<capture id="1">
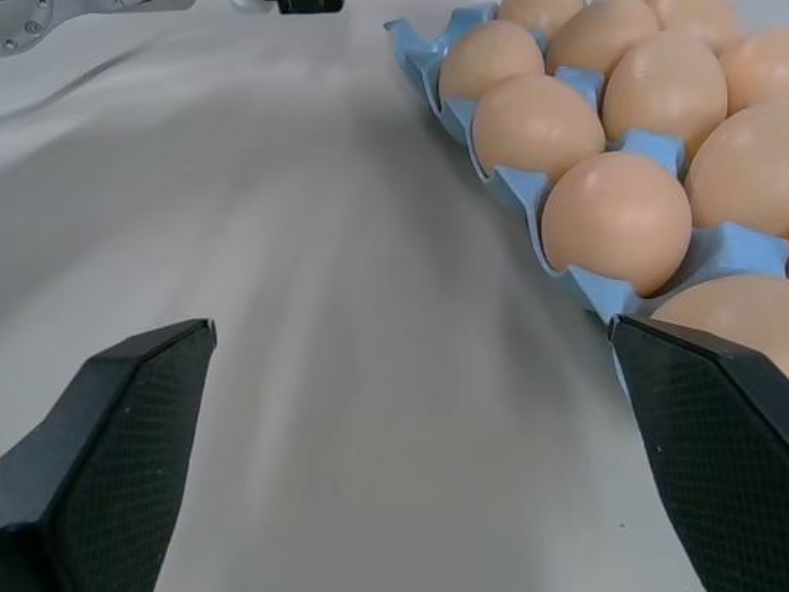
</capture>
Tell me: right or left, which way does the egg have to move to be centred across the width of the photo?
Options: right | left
left

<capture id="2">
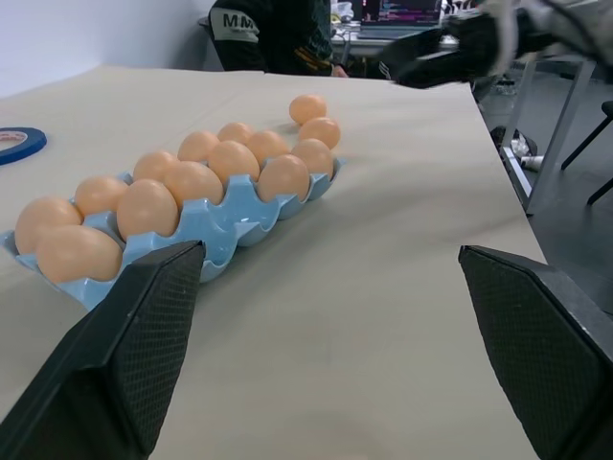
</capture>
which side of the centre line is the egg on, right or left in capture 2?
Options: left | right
left

